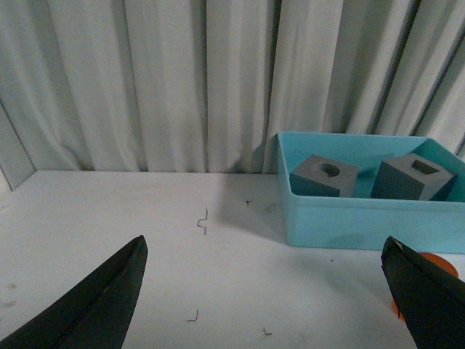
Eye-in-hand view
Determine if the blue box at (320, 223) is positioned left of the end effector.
no

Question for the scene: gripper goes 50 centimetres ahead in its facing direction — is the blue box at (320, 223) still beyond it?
no

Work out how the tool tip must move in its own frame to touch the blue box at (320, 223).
right 12.3 centimetres / down 20.4 centimetres / forward 26.3 centimetres

